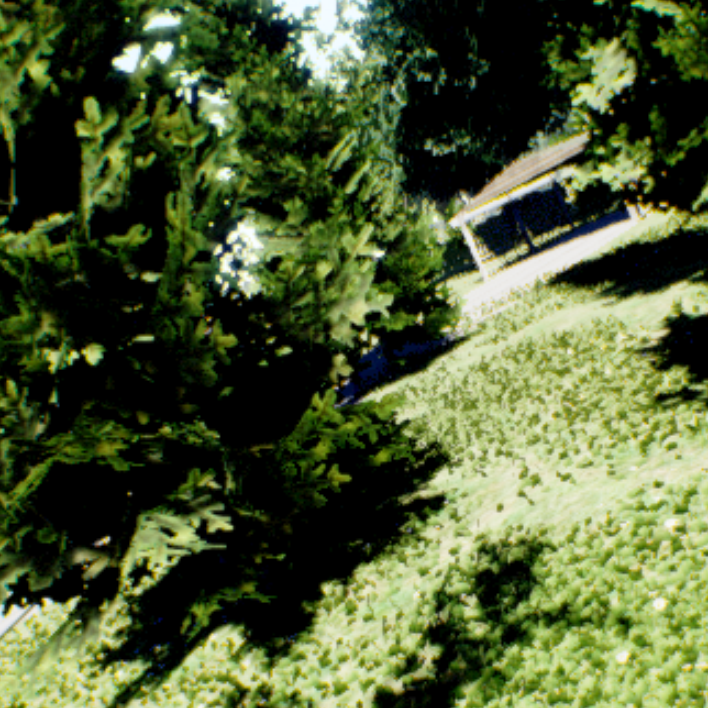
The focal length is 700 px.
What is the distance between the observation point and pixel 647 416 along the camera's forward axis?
285 inches

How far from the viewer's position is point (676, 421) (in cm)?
681

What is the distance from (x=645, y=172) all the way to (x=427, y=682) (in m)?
10.2

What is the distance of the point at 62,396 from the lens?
21.4 ft

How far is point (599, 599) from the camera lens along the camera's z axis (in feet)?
14.1

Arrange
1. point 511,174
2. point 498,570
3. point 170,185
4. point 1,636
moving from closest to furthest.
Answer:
1. point 498,570
2. point 170,185
3. point 1,636
4. point 511,174

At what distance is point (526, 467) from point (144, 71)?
16.7ft

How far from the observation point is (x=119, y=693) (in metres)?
7.21

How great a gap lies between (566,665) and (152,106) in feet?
17.7

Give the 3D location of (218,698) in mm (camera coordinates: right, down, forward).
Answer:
(-1148, 2996, 5884)

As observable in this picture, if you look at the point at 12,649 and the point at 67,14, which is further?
the point at 12,649

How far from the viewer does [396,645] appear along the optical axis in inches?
203

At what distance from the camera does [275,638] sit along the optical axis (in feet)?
21.1

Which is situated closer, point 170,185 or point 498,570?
point 498,570

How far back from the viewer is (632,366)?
9.22 metres

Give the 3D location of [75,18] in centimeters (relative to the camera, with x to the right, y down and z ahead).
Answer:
(-197, -238, 593)

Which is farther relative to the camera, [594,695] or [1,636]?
[1,636]

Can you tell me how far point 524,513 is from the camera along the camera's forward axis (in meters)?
6.49

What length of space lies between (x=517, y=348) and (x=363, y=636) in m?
10.1

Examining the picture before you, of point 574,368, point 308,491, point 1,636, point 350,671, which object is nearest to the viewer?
point 350,671

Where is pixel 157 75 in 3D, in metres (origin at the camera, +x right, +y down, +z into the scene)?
(-1.52, -2.16, 6.35)

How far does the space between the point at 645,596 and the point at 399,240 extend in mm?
15942

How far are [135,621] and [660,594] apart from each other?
7498 millimetres
